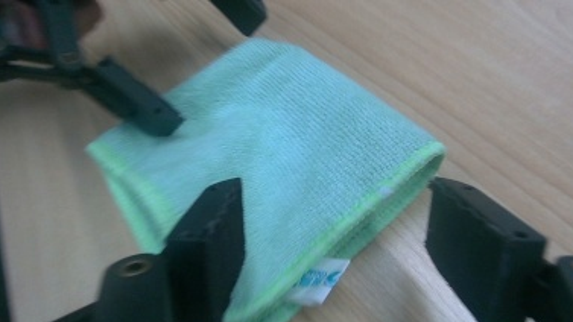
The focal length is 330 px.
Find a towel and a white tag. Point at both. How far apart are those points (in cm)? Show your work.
Towel: at (333, 161), depth ≈ 14.4 cm
White tag: at (309, 292), depth ≈ 12.5 cm
Gap in the image plane ≈ 5.2 cm
Depth gap = 14.4 - 12.5 = 1.9 cm
Straight-line distance = sqrt(gap in the image plane^2 + depth gap^2) = sqrt(5.2^2 + 1.9^2) = 5.5 cm
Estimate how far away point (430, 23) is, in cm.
20.9
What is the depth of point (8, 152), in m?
0.219
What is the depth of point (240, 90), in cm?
17.0
